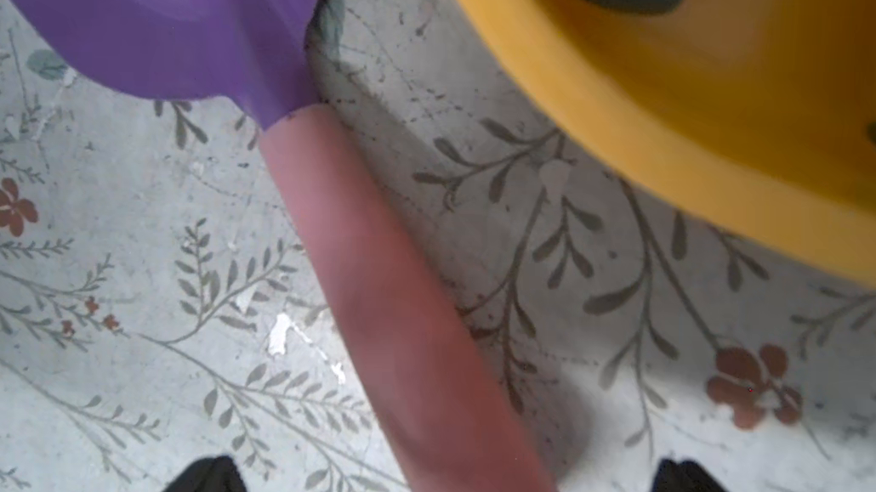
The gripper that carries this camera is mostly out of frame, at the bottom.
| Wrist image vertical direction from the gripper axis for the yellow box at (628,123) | Up |
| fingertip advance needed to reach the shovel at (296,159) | 1.7 inches |
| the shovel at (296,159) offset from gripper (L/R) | Left by 1.3 inches |
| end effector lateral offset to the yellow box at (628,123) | Right by 0.6 inches |
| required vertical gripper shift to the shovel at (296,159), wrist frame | Up by 1.4 inches |
